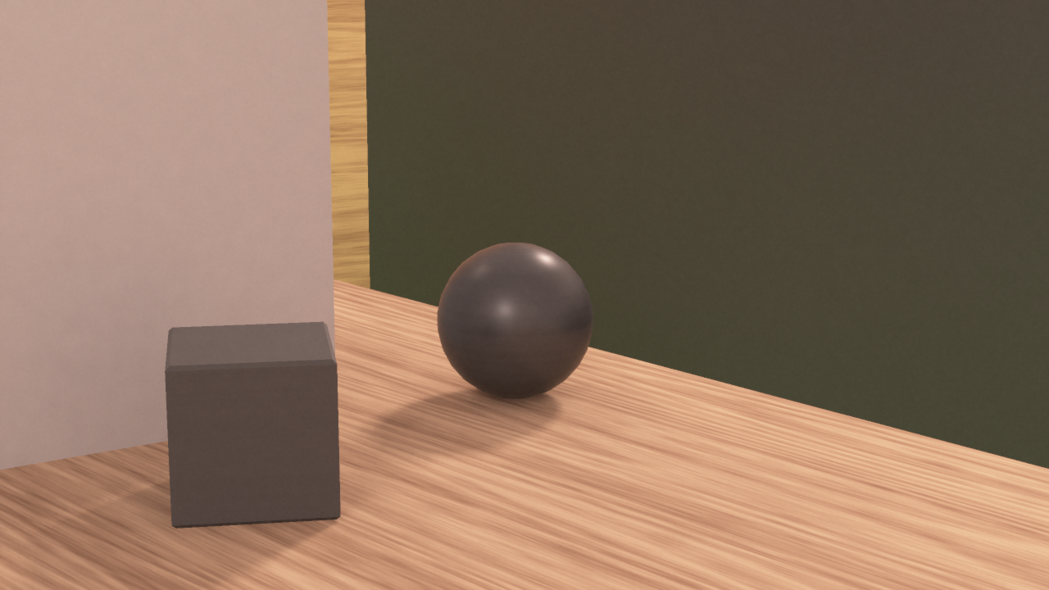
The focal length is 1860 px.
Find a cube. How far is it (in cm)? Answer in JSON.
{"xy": [252, 424], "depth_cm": 47.2}
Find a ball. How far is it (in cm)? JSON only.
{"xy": [515, 319], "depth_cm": 56.7}
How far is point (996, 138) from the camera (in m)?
0.94
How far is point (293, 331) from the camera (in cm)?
50.2
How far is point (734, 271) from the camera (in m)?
1.08
